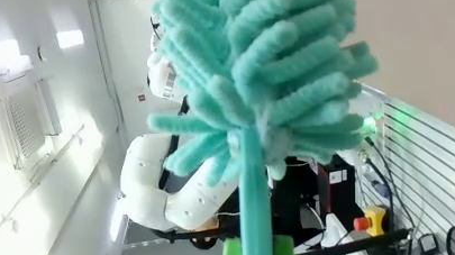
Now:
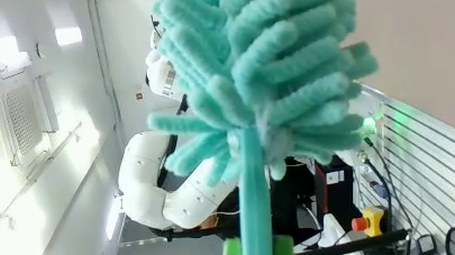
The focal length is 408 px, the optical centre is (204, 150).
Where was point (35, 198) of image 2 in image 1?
[38, 201]
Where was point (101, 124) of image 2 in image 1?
[104, 126]
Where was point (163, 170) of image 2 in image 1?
[164, 171]
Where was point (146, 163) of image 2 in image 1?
[148, 165]
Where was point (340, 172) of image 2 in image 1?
[343, 171]
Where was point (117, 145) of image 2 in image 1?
[120, 147]
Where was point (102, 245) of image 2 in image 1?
[106, 247]
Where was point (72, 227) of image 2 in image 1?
[76, 229]
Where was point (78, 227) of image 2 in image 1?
[81, 229]
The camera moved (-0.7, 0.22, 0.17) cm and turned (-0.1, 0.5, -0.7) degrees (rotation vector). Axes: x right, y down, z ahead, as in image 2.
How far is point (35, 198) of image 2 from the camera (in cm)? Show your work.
Match in image 1: (38, 201)
Lens distortion: too large to triangulate
Depth ≈ 312.1 cm
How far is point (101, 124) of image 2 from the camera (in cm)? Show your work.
Match in image 1: (104, 126)
Lens distortion: small
Without the rotation = (104, 126) rotated by (0.1, -0.5, 0.7) degrees = (101, 124)
Shift in x = 101 − 101 = 0 px, too small to triangulate
Depth ≈ 539.1 cm
